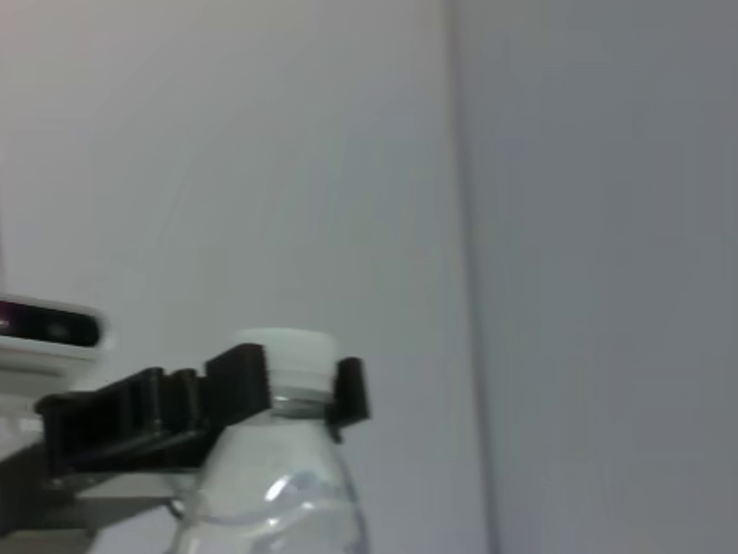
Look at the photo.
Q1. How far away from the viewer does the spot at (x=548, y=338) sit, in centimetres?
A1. 84 centimetres

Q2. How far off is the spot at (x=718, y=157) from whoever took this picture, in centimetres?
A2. 66 centimetres

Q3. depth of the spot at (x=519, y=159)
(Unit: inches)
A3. 34 inches

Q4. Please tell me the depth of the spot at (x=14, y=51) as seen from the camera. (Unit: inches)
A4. 31 inches

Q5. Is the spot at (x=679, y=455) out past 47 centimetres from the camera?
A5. yes

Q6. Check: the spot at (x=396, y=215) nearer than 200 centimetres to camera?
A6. yes

